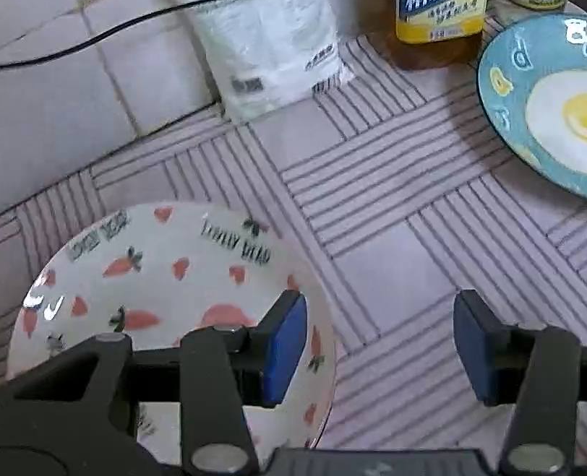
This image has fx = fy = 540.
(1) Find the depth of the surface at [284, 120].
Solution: 37.2cm
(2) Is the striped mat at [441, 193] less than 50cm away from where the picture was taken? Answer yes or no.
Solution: Yes
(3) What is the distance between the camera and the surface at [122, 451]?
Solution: 6.6cm
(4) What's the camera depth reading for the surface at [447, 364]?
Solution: 26.6cm
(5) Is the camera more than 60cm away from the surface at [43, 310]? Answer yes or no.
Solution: No
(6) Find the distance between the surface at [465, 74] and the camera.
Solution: 37.8cm
